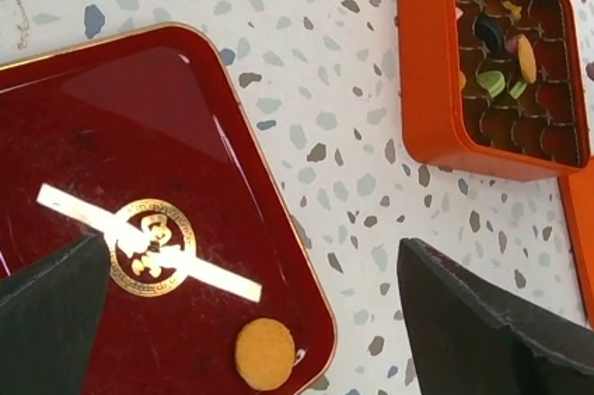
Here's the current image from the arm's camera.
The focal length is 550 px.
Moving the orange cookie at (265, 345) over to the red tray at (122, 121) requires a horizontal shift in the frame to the left.
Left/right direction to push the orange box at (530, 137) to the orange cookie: left.
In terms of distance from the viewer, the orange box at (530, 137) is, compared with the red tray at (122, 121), farther.
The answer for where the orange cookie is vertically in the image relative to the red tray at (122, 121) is down.
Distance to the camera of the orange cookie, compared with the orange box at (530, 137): closer.
